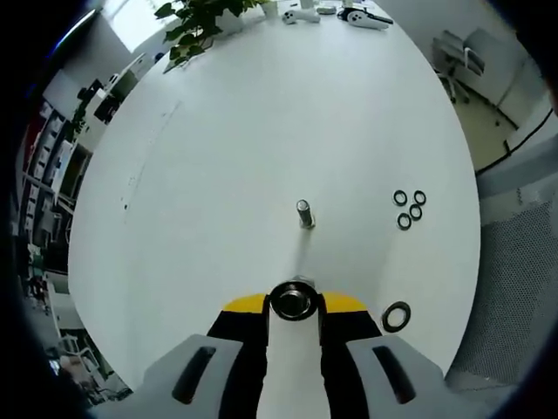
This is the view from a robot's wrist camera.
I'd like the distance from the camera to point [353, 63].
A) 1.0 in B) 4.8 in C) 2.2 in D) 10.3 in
D) 10.3 in
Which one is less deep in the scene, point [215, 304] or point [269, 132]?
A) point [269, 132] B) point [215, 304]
B) point [215, 304]
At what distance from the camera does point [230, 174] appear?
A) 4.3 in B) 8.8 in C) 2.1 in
B) 8.8 in
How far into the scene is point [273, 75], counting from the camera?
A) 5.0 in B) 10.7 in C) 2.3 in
B) 10.7 in
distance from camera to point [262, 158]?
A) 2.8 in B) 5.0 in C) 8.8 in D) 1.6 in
C) 8.8 in
